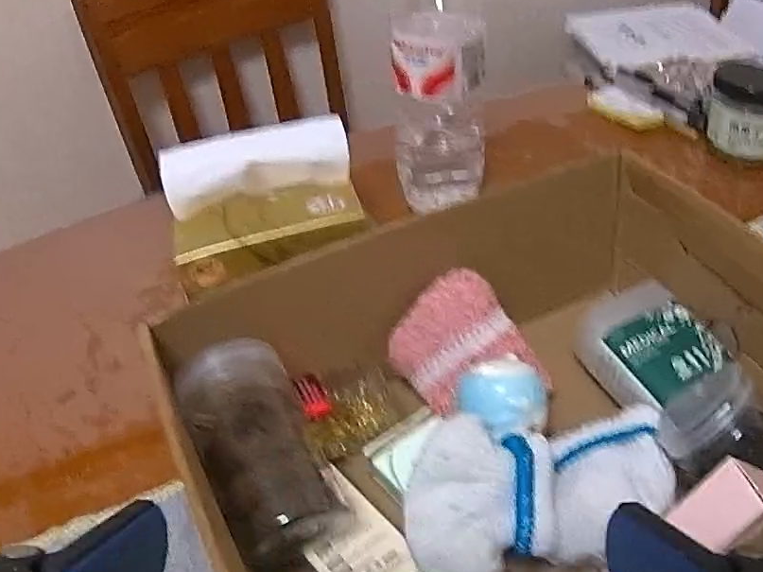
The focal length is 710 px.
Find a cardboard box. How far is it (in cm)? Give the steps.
Position in the image: (245, 234)
Edges: (175, 262), (353, 190)
Size in pixels = sqrt((353 - 175)^2 + (262 - 190)^2) = 192 px
Real size ≈ 13.1 cm
Depth = focal length * real size / size in pixels = 710 * 13.1 / 192 = 48.4 cm
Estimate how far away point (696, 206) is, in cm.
35.0
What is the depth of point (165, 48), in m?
0.954
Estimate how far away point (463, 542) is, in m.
0.283
